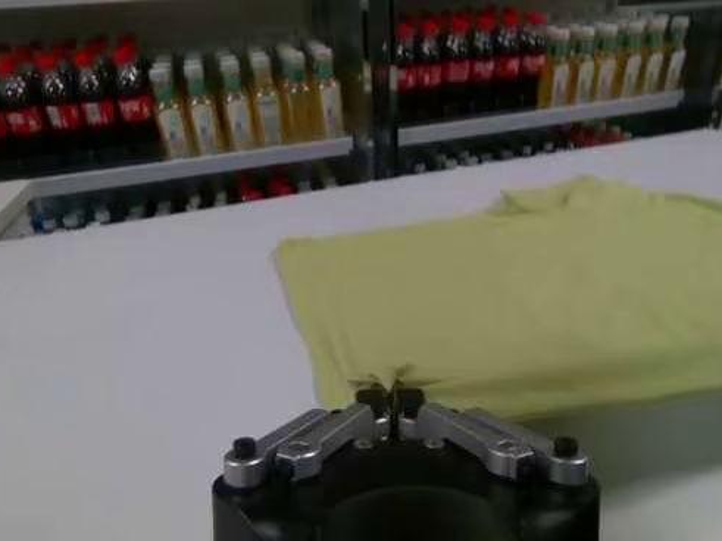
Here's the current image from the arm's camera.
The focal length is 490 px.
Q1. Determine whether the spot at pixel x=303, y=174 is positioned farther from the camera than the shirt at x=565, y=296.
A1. yep

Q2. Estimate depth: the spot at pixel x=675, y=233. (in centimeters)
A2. approximately 52.8 cm

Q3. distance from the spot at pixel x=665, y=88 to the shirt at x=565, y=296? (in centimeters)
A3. approximately 127.8 cm

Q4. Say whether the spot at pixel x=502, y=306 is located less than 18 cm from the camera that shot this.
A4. nope

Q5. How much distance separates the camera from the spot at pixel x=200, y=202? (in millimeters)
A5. approximately 1267 mm

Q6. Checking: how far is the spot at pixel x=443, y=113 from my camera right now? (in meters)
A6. approximately 1.238 m

